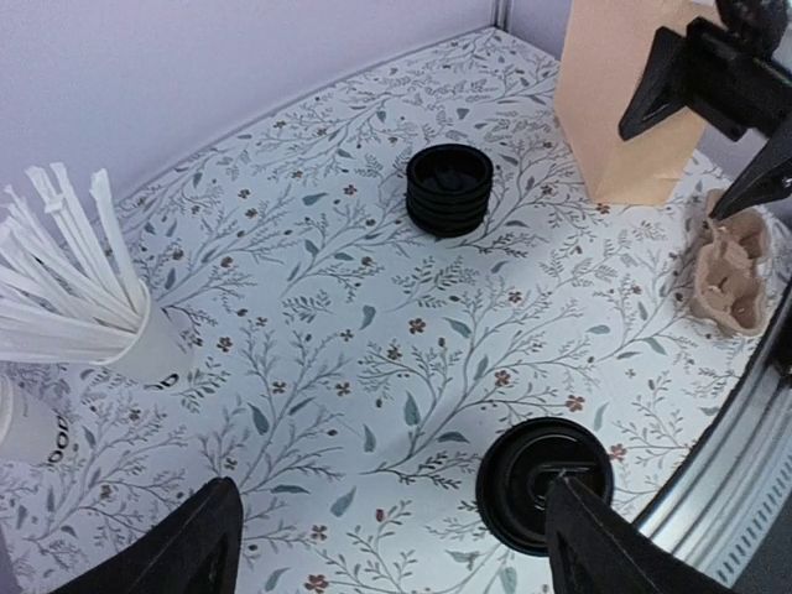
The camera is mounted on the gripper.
hand lateral shift for the lid at (540, 451):
87 mm right.
the white cup at (157, 359) left-right relation to gripper:
Left.
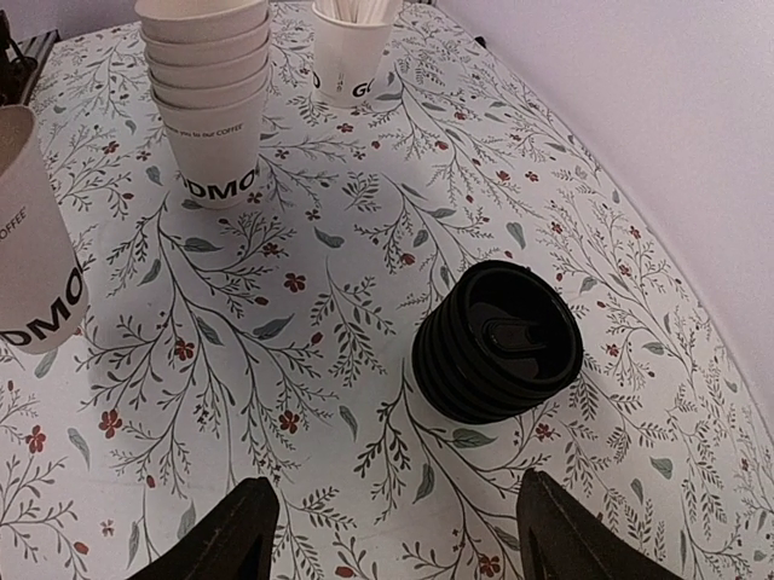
hand lateral shift for the cup at (347, 47):
40 mm left.
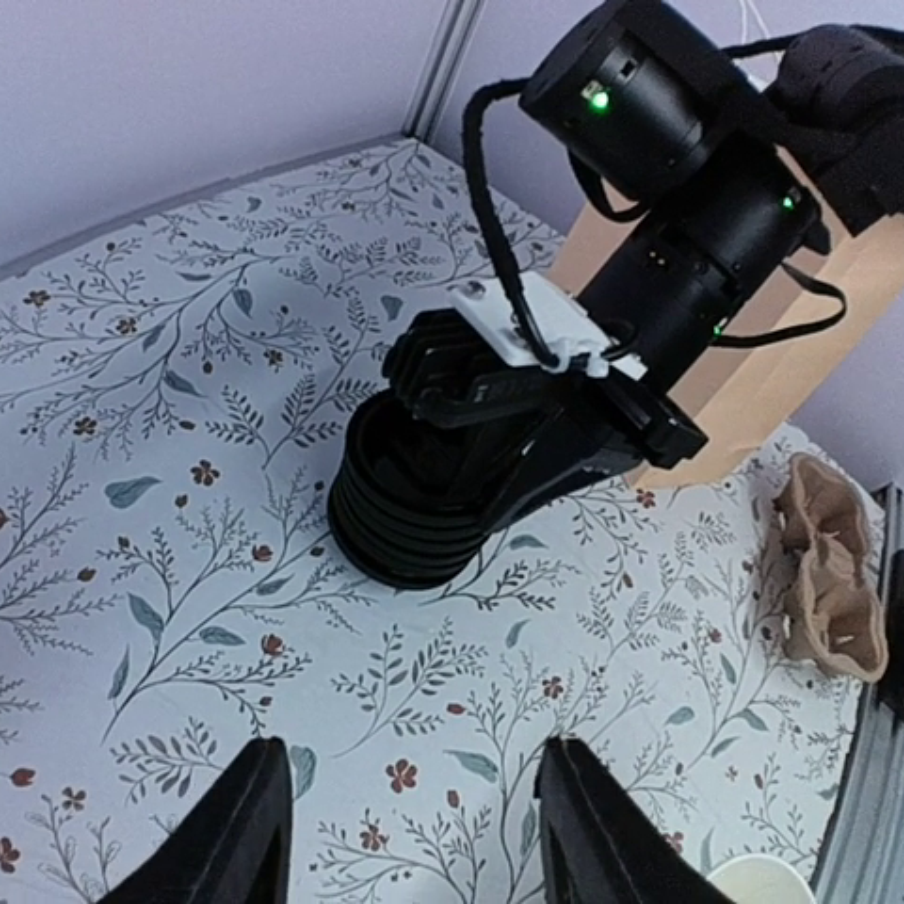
hand lateral shift for the paper bag at (741, 394):
217 mm right.
